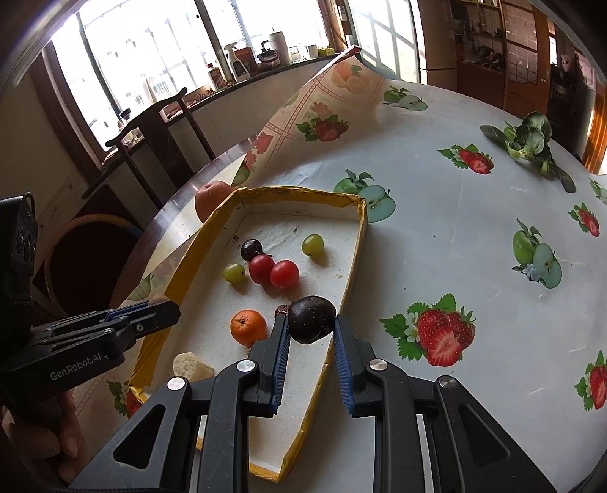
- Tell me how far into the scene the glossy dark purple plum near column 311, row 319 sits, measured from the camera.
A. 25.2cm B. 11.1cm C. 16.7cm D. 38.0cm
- B.
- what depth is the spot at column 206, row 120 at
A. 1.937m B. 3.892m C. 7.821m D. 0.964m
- D.
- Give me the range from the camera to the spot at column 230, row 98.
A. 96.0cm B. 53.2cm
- A.
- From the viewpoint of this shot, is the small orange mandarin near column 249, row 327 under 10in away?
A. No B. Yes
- B.
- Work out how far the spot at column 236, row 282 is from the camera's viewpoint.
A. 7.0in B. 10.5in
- B.
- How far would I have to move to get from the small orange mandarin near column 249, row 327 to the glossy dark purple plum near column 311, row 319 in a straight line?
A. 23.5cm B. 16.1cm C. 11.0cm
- C.
